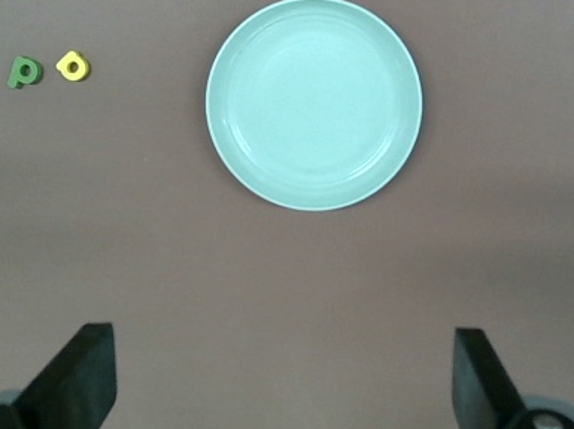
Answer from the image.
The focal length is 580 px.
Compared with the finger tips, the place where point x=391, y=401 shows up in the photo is lower.
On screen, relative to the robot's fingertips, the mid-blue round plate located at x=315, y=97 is higher.
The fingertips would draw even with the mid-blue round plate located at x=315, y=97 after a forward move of 395 mm.
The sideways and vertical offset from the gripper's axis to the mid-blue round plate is 3 mm to the right and 46 mm up.
